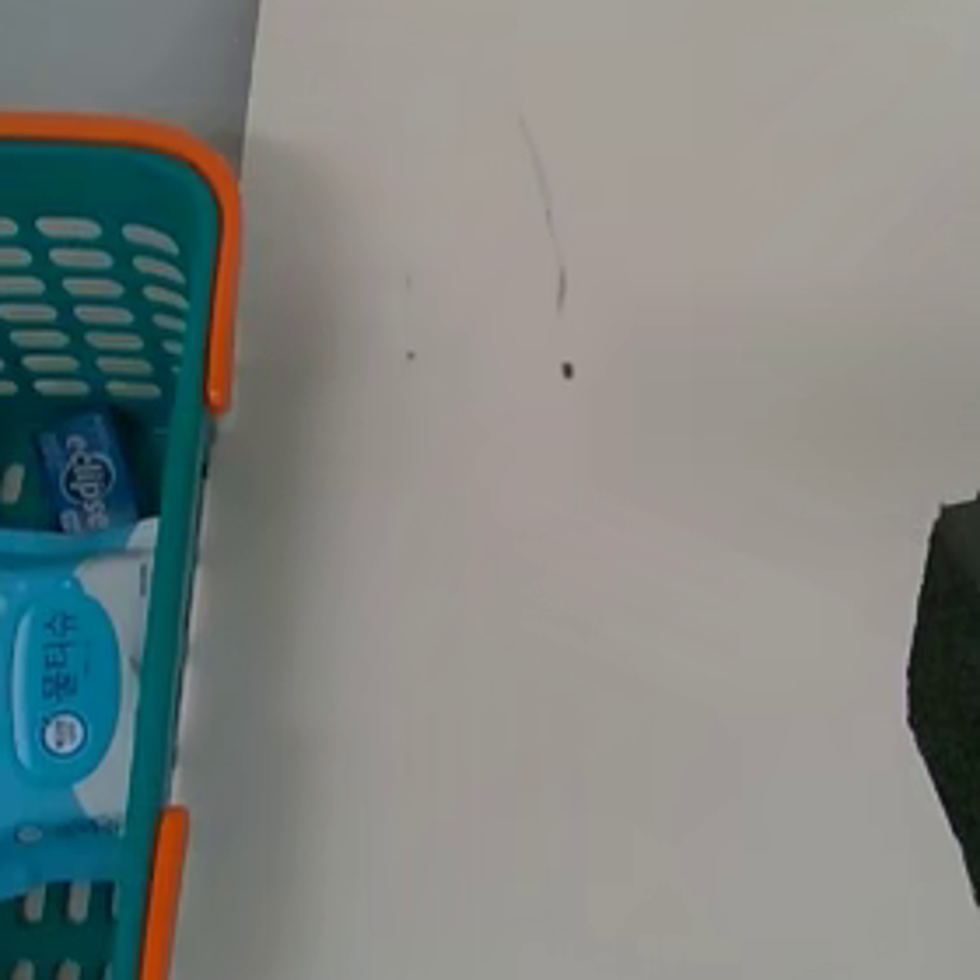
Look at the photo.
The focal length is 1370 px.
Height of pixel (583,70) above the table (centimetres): 0.0
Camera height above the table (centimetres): 44.1
